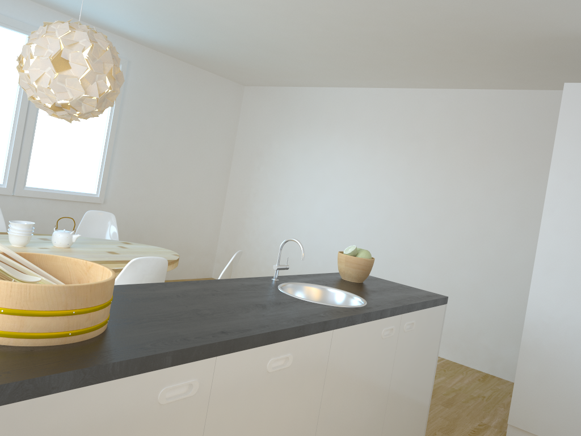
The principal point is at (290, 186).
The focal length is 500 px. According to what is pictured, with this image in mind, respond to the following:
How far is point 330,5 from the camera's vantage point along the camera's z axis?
3.52 meters

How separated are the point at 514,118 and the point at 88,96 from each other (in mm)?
3806

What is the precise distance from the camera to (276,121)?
21.6 ft

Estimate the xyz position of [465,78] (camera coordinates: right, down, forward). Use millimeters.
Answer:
(1649, -1019, 4731)

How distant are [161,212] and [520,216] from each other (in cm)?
399

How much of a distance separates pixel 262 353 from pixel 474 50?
3255 mm

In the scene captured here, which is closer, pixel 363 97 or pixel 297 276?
pixel 297 276

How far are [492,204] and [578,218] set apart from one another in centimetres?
163

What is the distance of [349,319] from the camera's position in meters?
1.92

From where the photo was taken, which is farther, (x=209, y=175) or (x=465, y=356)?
(x=209, y=175)

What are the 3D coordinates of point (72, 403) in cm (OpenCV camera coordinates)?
(-45, 45, 103)

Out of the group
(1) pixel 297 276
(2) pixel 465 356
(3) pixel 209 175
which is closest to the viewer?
(1) pixel 297 276

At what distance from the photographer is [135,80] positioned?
5.61m

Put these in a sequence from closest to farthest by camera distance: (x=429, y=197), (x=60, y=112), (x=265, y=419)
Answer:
(x=265, y=419) < (x=60, y=112) < (x=429, y=197)

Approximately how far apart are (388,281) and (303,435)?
1.34 m

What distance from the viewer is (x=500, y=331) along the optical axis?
469cm

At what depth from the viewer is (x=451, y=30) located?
359cm

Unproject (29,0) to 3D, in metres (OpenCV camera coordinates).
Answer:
(-2.41, -1.71, 4.62)

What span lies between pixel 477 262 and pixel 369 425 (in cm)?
307

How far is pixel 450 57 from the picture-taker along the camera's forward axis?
4.19 m

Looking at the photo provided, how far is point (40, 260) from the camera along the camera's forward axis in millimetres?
1434

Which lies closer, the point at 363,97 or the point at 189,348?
the point at 189,348

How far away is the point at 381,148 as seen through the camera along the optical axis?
5627mm
